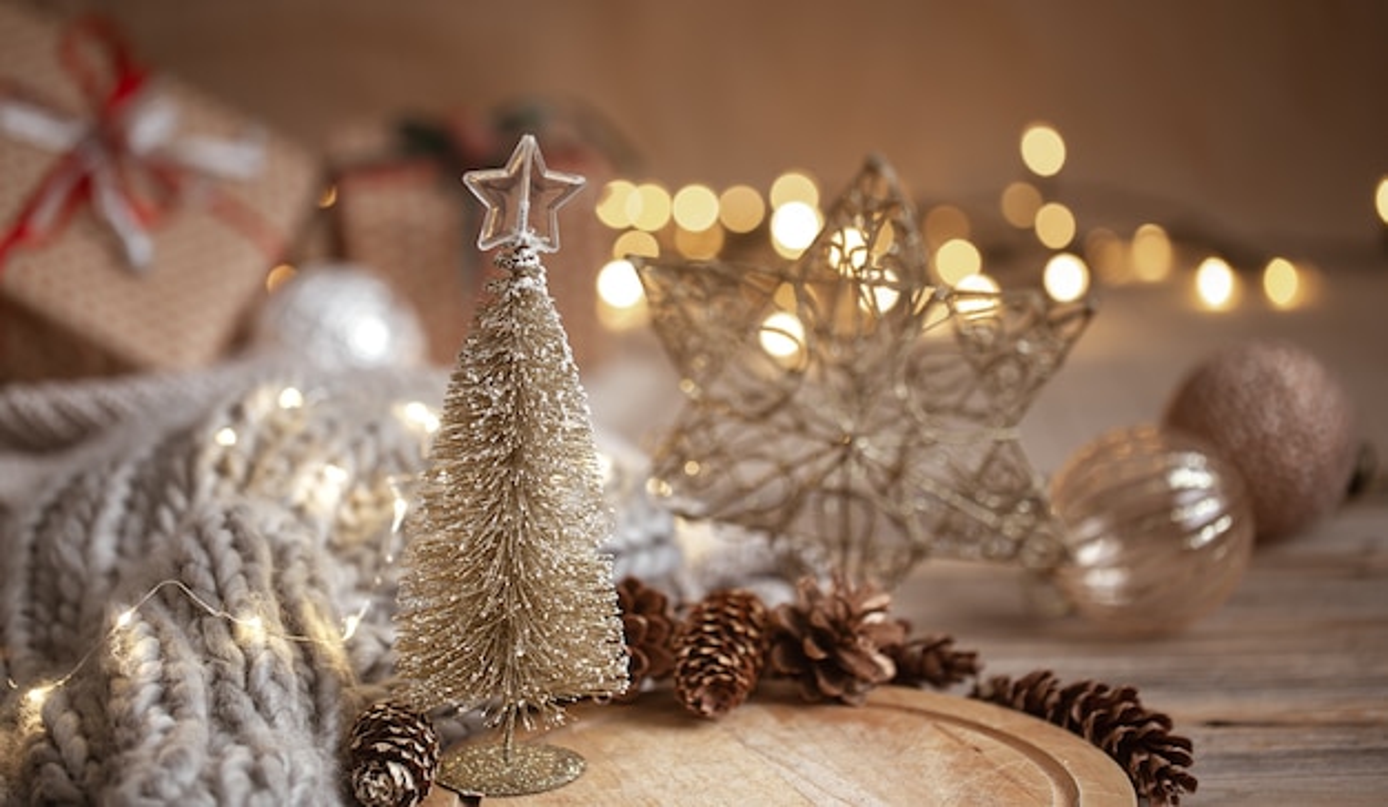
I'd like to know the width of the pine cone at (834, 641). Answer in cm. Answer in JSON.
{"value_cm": 4.1}
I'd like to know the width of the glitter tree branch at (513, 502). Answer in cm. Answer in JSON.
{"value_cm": 5.3}
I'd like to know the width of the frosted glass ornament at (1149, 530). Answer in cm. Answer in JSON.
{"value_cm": 7.7}
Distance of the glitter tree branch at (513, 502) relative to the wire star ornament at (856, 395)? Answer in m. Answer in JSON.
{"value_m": 0.200}
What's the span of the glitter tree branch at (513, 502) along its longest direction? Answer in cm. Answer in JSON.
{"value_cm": 17.6}
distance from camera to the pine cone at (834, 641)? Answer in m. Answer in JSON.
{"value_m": 0.745}
